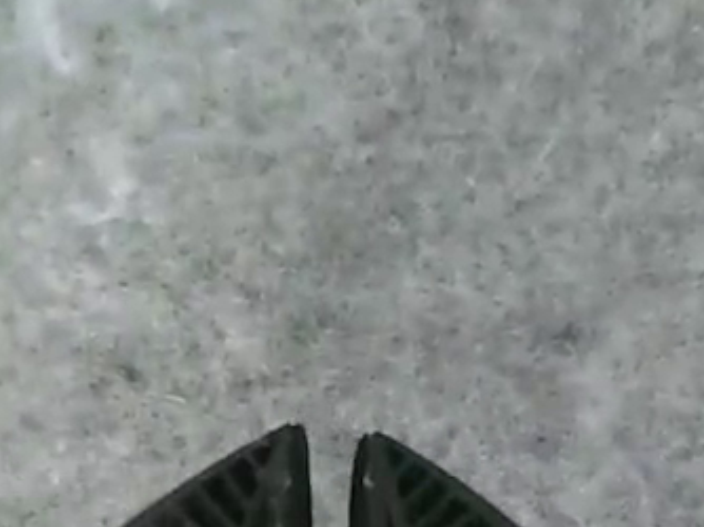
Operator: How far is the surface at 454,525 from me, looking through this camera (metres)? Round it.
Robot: 0.11 metres
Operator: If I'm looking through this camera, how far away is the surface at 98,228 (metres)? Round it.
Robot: 0.14 metres
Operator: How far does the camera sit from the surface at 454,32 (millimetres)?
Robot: 142 millimetres
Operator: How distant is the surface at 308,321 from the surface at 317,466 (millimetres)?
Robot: 23 millimetres
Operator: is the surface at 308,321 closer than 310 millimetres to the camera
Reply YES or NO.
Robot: YES
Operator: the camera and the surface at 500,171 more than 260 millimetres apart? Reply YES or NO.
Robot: NO
